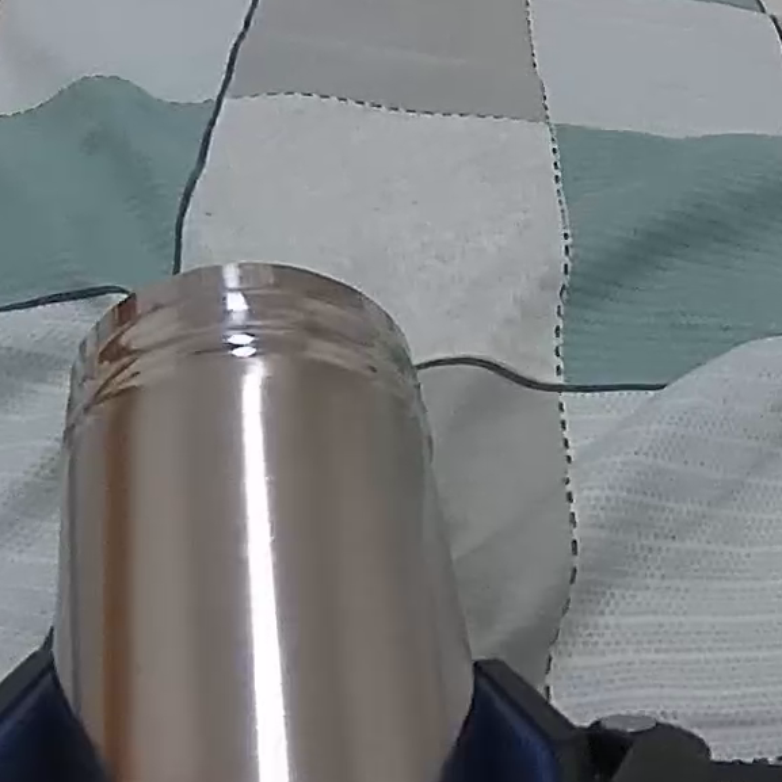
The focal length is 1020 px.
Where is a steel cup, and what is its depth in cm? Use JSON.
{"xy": [258, 609], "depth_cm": 12.0}
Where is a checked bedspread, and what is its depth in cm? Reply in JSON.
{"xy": [685, 202], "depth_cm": 25.6}
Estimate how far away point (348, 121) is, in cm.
28.5
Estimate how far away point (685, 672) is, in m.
0.173
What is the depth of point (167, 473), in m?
0.134
